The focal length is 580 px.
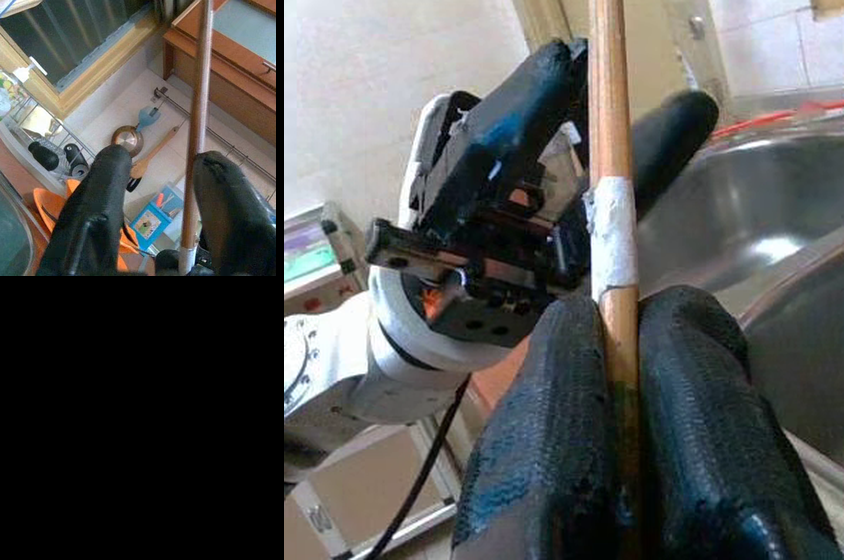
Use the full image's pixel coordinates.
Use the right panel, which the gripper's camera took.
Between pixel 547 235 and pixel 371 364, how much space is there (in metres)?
0.09

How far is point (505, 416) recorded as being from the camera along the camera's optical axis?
0.226 feet

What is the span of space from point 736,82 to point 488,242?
0.79 m

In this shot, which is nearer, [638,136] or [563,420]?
[563,420]

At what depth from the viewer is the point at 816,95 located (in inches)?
28.10

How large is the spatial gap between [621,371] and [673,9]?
86.4cm

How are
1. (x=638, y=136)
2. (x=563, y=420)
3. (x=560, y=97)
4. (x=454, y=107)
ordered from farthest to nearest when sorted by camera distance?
(x=454, y=107) → (x=638, y=136) → (x=560, y=97) → (x=563, y=420)

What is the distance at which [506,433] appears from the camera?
6.6 centimetres

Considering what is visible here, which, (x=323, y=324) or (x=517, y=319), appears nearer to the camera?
(x=517, y=319)

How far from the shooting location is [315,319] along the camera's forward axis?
25.7 centimetres

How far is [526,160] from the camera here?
0.520ft

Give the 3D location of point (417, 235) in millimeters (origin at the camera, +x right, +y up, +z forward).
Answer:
(-46, 14, 180)

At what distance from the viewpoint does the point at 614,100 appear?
0.12 meters

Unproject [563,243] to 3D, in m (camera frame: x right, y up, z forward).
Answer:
(0.000, 0.013, 0.206)

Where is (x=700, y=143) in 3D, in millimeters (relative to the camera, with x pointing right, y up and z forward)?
(41, 41, 171)

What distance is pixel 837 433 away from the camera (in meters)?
0.39

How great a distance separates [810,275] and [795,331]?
39 mm

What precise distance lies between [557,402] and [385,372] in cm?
18.0

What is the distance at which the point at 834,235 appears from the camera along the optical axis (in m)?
0.40

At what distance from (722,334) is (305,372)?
205mm

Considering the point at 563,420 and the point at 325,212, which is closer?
the point at 563,420

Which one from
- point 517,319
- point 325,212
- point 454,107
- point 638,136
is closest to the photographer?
point 638,136

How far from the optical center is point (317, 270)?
1130 mm
